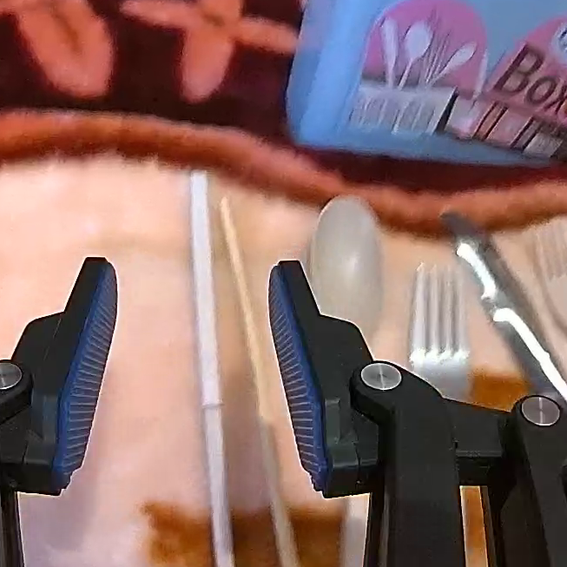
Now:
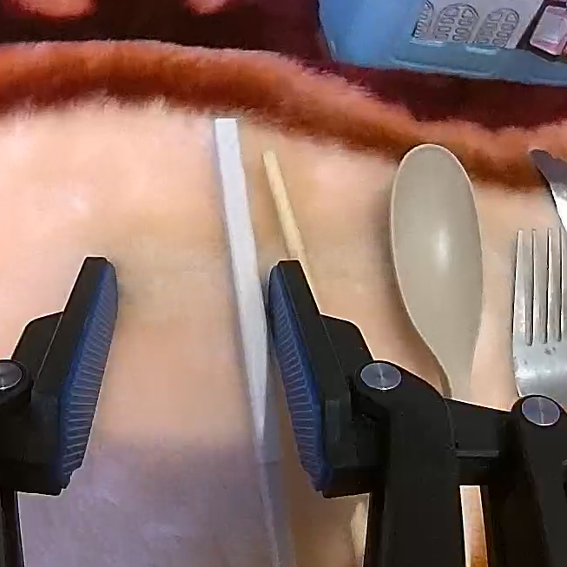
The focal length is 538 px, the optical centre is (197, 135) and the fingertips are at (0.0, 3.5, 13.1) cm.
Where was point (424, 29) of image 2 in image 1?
[358, 116]
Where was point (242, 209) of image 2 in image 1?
[205, 239]
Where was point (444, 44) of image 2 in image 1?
[375, 128]
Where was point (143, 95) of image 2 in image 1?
[142, 155]
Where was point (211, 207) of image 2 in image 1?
[184, 237]
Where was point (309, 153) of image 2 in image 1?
[260, 202]
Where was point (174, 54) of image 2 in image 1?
[166, 127]
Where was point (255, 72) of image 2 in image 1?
[225, 143]
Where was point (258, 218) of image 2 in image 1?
[215, 246]
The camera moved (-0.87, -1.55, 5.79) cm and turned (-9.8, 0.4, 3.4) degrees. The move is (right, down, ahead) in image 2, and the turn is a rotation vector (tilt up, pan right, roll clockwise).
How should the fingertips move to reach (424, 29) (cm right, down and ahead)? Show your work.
In image 1: (358, 116)
Lens distortion: too large to triangulate
Depth by eye ~ 16.5 cm
Right of the camera ~ 7.5 cm
Down from the camera ~ -3.5 cm
From the fingertips = (right, down, depth) - fingertips = (7.5, -3.5, 16.5) - (0.0, 3.5, 13.1) = (7.5, -7.0, 3.4) cm
Would closing now pinch that exact spot? no
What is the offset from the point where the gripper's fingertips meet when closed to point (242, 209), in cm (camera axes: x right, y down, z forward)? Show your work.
In image 1: (205, 239)
Lens distortion: small
With the camera's turn undone = (205, 239) rotated by (9.8, -0.4, -3.4) degrees = (204, 145)
Parallax in y = 145 - 209 = -64 px
Pixels from centre = 145 - 135 = 10 px
Depth = (focal length * move down - pixels from centre * move ahead) / parallax = (538 * (-1.55) - 10 * 5.79) / (-64) = (-833.9 - 57.9) / (-64) = -891.8 / (-64) = 13.9 cm
Right of the camera = (x - centre x) * depth / focal length = (242 - 197) * 13.9 / 538 = 1.2 cm
Down from the camera = (y - centre y) * depth / focal length = (209 - 135) * 13.9 / 538 = 1.9 cm
From the fingertips = (right, down, depth) - fingertips = (1.2, 1.9, 13.9) - (0.0, 3.5, 13.1) = (1.2, -1.6, 0.8) cm
Would closing now pinch that exact spot? maybe
